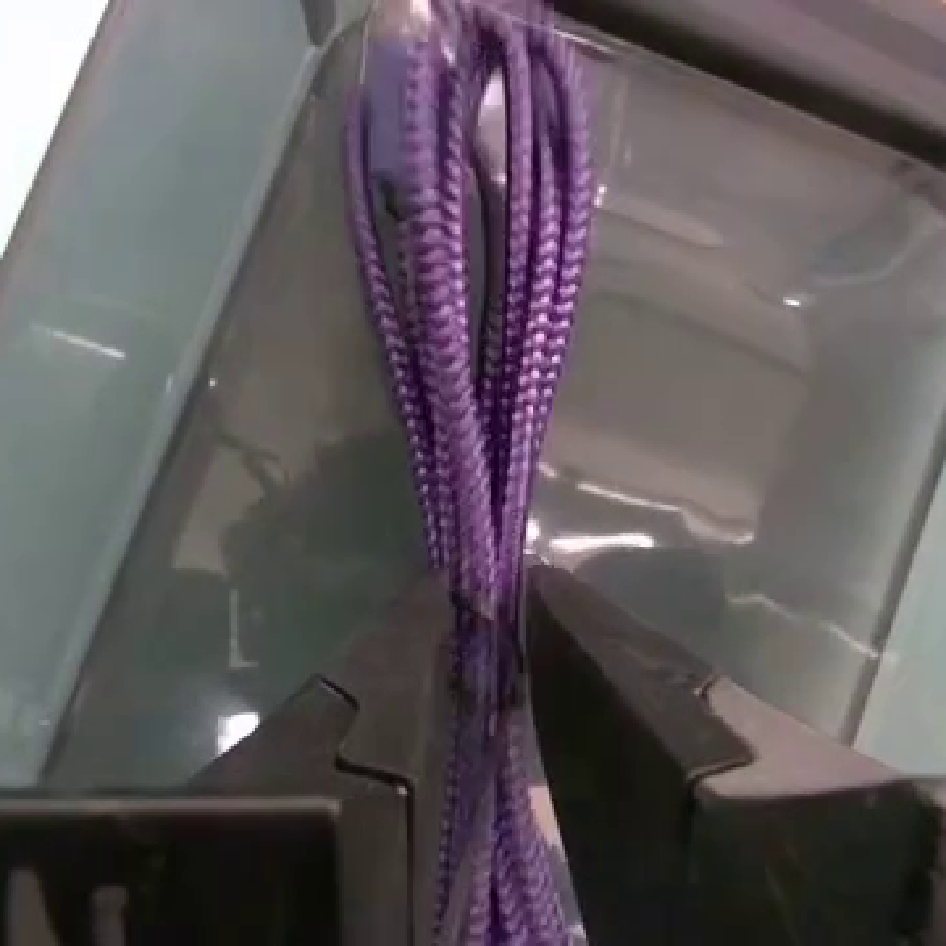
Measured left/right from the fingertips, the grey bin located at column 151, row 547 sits 5.1cm left.
